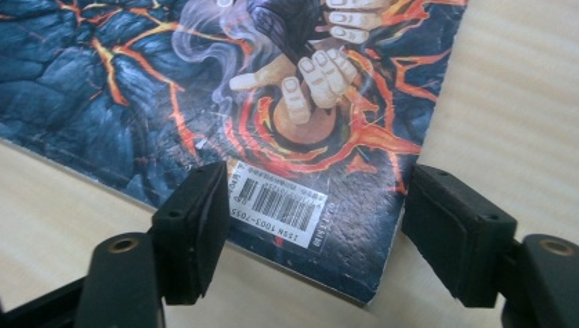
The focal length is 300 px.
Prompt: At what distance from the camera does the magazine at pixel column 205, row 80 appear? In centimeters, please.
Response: Around 11.3 centimeters.

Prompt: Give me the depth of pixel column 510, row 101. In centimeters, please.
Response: That's 12.4 centimeters.

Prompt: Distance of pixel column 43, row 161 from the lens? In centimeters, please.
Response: About 11.8 centimeters.

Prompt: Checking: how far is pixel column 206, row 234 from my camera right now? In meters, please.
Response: It's roughly 0.072 meters from the lens.

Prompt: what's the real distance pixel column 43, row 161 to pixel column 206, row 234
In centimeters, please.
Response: They're about 9.2 centimeters apart.

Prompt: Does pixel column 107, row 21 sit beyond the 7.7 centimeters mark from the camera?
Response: Yes.

